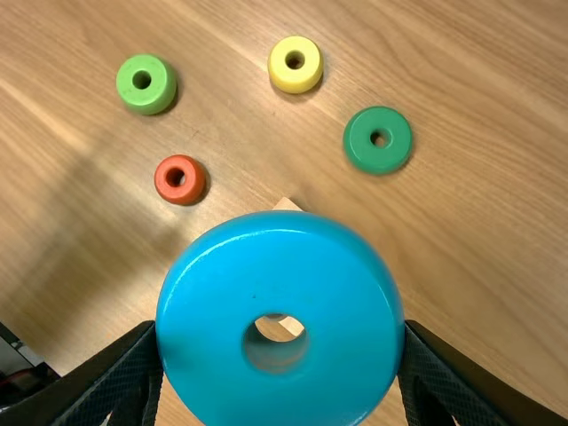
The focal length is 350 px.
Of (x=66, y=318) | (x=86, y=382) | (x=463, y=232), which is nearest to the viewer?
(x=86, y=382)

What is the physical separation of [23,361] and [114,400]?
1.212 feet

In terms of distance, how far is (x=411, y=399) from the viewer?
0.275 ft

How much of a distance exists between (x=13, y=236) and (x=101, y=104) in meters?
0.15

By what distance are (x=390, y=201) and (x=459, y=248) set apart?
7.1 centimetres

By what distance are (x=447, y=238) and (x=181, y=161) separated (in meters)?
0.24

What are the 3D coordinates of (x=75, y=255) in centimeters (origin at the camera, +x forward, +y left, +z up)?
(32.2, 19.1, -3.8)

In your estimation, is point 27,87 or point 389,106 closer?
point 389,106

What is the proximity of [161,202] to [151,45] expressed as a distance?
0.502 ft

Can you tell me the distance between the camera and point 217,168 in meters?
0.32

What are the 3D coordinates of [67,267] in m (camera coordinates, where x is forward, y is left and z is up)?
(0.322, 0.198, -0.050)

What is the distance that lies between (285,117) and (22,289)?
29.7 cm

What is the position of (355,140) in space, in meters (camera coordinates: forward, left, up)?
(0.290, -0.065, 0.062)

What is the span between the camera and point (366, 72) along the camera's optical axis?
1.022 ft

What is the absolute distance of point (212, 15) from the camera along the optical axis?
326mm

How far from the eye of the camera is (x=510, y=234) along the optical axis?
29.4 centimetres

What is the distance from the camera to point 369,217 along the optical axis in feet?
1.00

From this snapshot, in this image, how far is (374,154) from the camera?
288 millimetres

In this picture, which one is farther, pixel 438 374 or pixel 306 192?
pixel 306 192

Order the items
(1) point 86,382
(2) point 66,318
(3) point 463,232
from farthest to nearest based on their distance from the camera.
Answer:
(2) point 66,318
(3) point 463,232
(1) point 86,382

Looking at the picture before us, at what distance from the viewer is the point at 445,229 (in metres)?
0.30

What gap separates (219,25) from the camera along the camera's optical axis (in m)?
0.33

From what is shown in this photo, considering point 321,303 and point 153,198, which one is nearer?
point 321,303
